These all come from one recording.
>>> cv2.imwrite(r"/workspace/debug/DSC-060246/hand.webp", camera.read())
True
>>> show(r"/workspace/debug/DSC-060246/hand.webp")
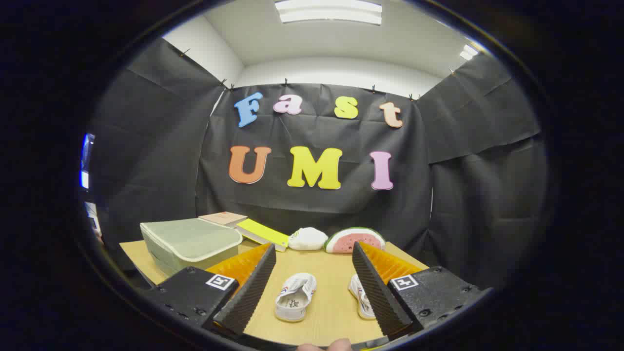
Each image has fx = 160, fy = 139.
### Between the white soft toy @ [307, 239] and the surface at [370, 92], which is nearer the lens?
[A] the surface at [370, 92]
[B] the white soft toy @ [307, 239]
[B] the white soft toy @ [307, 239]

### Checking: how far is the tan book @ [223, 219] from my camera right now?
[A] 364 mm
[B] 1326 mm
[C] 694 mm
[C] 694 mm

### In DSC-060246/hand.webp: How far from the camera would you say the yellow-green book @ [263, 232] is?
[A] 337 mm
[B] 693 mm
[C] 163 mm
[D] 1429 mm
[B] 693 mm

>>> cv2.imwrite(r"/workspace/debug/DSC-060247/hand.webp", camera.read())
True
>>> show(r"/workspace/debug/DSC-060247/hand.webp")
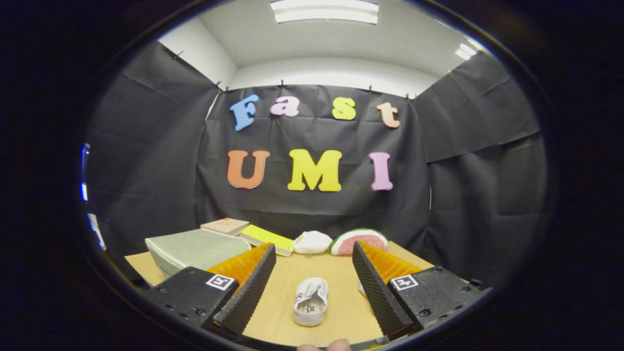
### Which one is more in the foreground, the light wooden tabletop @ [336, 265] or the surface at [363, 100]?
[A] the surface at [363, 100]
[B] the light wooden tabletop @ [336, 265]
[B] the light wooden tabletop @ [336, 265]

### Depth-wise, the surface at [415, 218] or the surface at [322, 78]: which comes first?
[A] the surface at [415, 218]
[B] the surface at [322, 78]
[A] the surface at [415, 218]

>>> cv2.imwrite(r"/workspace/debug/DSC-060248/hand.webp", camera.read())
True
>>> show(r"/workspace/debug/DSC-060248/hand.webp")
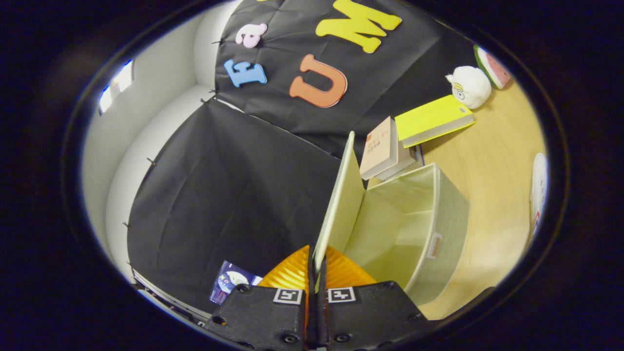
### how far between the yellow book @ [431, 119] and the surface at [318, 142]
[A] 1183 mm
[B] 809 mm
[B] 809 mm

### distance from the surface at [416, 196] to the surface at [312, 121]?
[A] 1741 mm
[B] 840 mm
[B] 840 mm

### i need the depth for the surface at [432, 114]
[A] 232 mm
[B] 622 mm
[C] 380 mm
[C] 380 mm

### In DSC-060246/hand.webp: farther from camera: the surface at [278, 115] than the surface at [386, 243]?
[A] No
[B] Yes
[B] Yes

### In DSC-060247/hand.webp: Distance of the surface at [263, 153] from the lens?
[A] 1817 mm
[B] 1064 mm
[B] 1064 mm

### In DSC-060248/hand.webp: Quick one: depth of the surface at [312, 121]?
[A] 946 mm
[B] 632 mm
[A] 946 mm

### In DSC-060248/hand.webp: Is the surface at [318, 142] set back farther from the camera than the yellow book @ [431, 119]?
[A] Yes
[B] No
[A] Yes

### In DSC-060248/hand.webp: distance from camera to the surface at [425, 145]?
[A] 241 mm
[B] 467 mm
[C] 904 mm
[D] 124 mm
[B] 467 mm

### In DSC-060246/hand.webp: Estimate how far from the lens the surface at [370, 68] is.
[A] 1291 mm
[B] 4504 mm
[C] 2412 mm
[A] 1291 mm

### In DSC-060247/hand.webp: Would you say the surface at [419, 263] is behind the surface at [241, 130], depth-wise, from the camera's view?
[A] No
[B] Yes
[A] No

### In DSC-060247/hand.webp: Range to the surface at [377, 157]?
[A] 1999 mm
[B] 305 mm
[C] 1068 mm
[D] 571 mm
[C] 1068 mm

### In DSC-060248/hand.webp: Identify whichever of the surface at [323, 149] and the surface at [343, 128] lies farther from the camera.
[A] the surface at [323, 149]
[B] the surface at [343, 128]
[A] the surface at [323, 149]

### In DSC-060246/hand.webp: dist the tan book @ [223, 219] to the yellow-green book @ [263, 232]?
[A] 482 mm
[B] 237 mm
[B] 237 mm

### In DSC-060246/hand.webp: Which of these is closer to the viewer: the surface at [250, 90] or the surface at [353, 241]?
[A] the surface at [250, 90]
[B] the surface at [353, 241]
[B] the surface at [353, 241]

